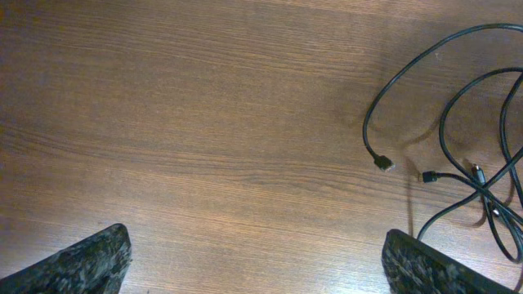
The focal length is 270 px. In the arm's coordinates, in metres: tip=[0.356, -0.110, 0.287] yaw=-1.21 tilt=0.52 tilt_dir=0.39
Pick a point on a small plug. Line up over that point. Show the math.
Small plug: at (384, 162)
Where the gripper would land: (263, 184)
Offset right in the picture: about 0.174 m
Offset up in the picture: about 0.034 m
Picture right, in the arm's axes = (cos(yaw), sin(yaw)) = (cos(-1.21), sin(-1.21)) = (0.353, -0.936)
Picture up, in the arm's axes = (-sin(yaw), cos(yaw)) = (0.936, 0.353)
Move = offset right * picture right + offset up * picture up = 0.174 * (0.353, -0.936) + 0.034 * (0.936, 0.353) = (0.093, -0.151) m
New position = tip + move = (0.356, -0.110) + (0.093, -0.151) = (0.449, -0.261) m
Distance to move = sqrt(0.093^2 + (-0.151)^2) = 0.177 m
Lined up before the move (within 0.02 m)? 0.177 >= 0.02, so no
